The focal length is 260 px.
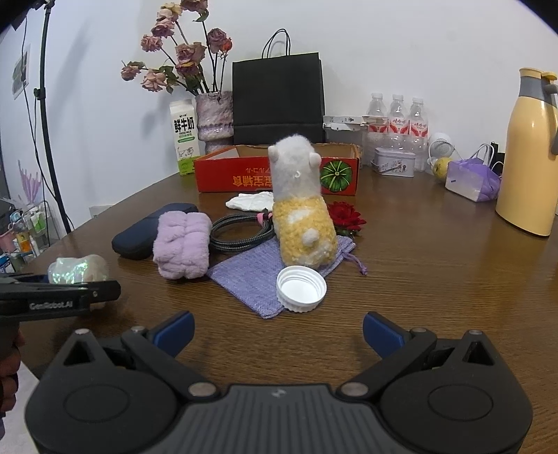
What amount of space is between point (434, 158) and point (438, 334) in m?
0.636

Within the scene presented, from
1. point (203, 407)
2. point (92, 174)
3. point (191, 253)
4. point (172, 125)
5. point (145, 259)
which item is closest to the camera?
point (203, 407)

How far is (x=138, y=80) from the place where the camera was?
74.5cm

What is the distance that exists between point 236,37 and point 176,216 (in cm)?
74.4

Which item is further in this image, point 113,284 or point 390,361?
point 113,284

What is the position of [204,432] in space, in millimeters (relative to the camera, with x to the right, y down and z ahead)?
(-15, 36, 41)

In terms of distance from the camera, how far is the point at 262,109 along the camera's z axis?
63.2 centimetres

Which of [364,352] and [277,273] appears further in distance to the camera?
[277,273]

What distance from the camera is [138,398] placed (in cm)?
4.7

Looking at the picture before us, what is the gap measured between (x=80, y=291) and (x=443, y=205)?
542 mm

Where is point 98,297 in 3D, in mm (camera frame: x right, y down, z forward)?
(-143, 36, 165)

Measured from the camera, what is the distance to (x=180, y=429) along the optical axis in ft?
0.133

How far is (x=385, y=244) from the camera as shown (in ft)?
0.972

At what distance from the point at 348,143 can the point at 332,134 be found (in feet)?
0.160

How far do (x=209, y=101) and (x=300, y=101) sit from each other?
25.8 cm

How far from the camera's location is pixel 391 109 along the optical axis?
0.624m

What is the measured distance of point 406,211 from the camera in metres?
0.387

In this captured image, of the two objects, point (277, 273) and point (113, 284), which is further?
point (277, 273)

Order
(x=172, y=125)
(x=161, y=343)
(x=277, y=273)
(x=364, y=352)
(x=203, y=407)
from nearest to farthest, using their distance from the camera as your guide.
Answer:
1. (x=203, y=407)
2. (x=161, y=343)
3. (x=364, y=352)
4. (x=277, y=273)
5. (x=172, y=125)

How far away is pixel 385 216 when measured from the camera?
1.225 feet

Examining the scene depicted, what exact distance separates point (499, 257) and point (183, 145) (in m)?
0.787

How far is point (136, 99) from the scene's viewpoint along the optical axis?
789 millimetres

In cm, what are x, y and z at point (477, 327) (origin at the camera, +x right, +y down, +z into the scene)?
(16.8, 6.4, 16.6)
